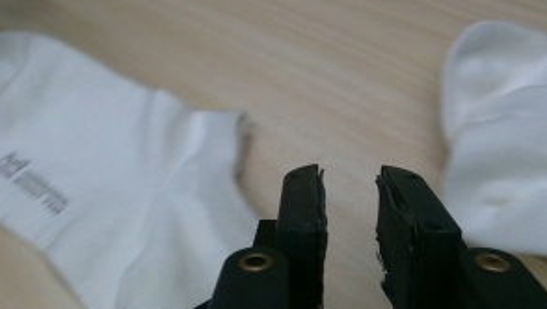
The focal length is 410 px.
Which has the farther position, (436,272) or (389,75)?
(389,75)

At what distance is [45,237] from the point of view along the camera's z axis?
16.3 cm

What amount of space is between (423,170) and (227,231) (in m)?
0.077

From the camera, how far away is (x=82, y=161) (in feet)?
0.588

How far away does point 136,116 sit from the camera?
0.604 feet

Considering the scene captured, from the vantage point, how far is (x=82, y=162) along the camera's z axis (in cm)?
17.8

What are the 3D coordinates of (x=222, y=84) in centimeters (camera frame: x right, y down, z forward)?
(-2.3, -3.2, 19.2)

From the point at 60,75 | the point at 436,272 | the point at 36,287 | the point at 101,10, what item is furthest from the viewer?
the point at 101,10

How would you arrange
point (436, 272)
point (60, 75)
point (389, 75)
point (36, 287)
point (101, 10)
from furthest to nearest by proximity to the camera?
point (101, 10)
point (60, 75)
point (389, 75)
point (36, 287)
point (436, 272)

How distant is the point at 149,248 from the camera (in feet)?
0.490

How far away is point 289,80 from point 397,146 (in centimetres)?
5.9

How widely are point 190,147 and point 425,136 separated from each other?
3.74 inches

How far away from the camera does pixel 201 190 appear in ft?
0.511

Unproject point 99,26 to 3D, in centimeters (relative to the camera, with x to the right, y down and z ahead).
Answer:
(-9.2, -6.8, 22.8)

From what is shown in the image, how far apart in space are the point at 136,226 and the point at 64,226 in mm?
31

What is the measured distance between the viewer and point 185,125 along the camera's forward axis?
0.173 metres

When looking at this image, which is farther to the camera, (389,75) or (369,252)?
(389,75)

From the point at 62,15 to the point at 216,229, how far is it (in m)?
0.173

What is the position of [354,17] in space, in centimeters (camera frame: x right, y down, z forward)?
(4.1, -6.9, 20.3)

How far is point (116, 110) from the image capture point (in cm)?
18.9

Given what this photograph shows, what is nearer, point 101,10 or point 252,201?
point 252,201

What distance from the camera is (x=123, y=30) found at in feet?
0.732

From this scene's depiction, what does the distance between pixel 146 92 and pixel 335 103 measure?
0.281 feet
